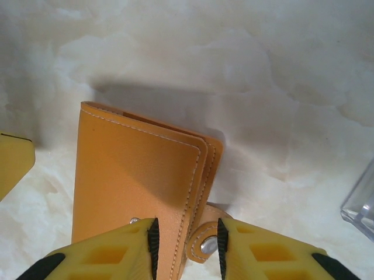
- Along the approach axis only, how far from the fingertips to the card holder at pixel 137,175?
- Estimated 23mm.
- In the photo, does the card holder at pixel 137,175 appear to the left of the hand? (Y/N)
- Y
